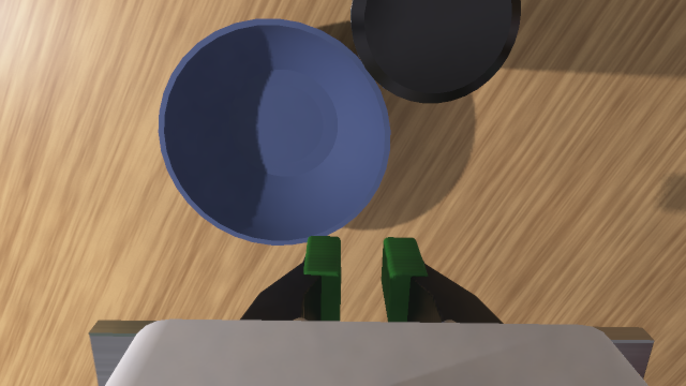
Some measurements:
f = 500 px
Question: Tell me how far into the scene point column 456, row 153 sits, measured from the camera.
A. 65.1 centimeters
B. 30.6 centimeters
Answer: B

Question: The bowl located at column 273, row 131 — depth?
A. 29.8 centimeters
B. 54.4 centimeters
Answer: A

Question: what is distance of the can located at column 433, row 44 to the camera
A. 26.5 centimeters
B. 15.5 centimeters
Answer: B

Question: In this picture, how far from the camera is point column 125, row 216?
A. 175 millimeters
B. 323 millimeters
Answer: B

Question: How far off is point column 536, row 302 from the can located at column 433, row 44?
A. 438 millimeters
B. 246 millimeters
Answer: B

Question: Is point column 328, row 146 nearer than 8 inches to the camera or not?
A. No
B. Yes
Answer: A

